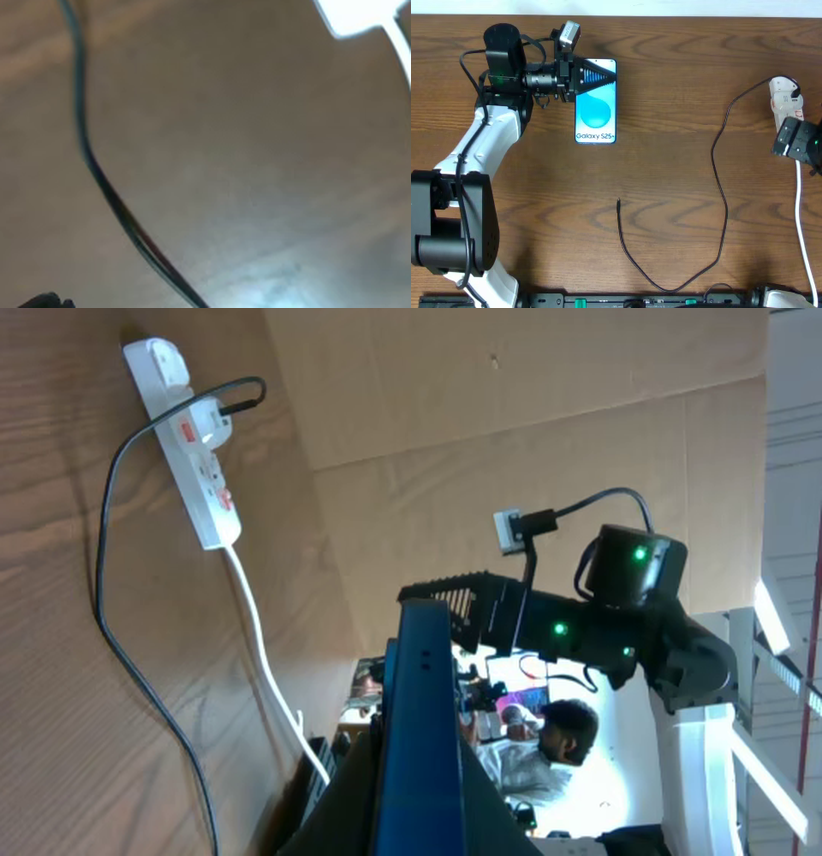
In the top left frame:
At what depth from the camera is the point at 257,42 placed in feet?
0.991

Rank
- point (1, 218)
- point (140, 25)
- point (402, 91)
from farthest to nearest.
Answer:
point (1, 218)
point (140, 25)
point (402, 91)

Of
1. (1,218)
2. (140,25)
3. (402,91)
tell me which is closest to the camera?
(402,91)

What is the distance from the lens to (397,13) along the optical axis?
283 millimetres

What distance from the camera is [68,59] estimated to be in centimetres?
32.7

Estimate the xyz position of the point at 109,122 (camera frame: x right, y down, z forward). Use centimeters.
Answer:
(-5.7, -2.0, 32.5)

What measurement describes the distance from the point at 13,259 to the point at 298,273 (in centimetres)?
18.1

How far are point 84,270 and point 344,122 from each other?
7.41 inches

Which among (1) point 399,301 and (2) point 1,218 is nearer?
(1) point 399,301

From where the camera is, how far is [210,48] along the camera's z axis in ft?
1.012

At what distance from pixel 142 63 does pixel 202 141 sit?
6.0 cm

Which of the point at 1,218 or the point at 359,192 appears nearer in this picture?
the point at 359,192

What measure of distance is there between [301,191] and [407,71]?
0.097m

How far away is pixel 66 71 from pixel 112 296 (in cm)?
14.4

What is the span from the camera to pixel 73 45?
32.6 centimetres

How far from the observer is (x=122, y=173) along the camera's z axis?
326mm

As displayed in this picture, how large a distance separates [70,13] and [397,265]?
25.5 centimetres

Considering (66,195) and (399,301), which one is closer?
(399,301)

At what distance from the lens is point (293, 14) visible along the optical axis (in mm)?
296

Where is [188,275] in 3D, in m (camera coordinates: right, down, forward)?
(-0.009, 0.076, 0.323)

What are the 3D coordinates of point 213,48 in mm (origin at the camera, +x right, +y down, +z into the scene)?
(6, -64, 308)

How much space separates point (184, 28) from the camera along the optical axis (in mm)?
311

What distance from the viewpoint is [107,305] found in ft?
1.102
